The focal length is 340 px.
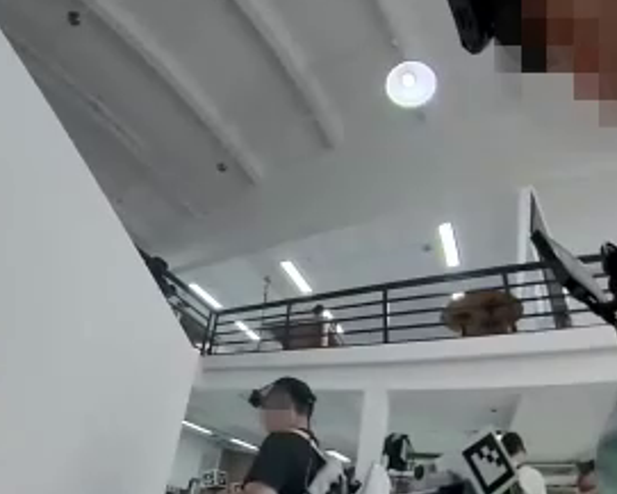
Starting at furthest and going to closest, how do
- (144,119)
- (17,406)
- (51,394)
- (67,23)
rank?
(144,119)
(67,23)
(51,394)
(17,406)

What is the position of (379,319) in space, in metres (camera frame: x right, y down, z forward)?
(0.906, 0.876, 4.554)

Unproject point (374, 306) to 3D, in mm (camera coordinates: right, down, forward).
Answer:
(853, 724, 4650)

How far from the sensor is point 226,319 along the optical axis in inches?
209.88

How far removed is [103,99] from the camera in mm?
4806

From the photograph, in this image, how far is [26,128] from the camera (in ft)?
5.241

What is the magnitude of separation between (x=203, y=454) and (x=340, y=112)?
6.406 metres

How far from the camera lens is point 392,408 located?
3.961 metres

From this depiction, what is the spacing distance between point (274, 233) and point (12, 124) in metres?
4.872

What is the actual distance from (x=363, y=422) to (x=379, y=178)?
3.824 metres

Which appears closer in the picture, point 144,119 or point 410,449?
point 410,449

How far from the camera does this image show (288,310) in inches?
192.53

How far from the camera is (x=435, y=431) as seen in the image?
452.7 cm

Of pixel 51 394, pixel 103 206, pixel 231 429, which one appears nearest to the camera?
pixel 51 394

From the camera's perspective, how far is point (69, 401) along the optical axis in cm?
136.9

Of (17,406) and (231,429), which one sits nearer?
(17,406)

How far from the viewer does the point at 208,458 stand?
18.810 ft

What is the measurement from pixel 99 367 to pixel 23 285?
0.656 metres

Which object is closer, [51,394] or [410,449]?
[51,394]

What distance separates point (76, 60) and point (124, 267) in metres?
4.314

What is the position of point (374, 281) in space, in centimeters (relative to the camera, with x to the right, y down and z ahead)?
(127.1, 62.6, 709.9)

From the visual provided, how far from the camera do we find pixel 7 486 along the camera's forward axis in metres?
0.901

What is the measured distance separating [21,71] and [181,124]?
3.763m
